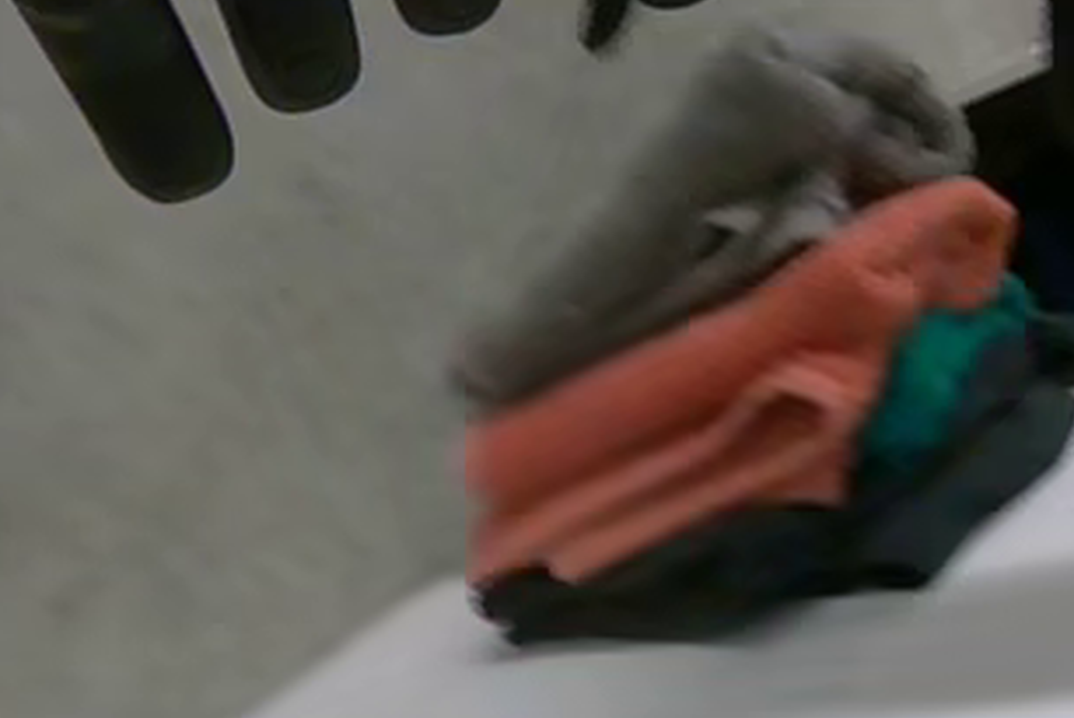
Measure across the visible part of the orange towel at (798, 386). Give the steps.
True size: about 26.3 cm
Edges: (471, 568), (998, 276)
Apparent size = sqrt((998 - 471)^2 + (568 - 276)^2) = 602 px
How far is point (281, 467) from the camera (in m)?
0.840
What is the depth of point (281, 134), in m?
0.903
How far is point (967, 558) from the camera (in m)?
0.507
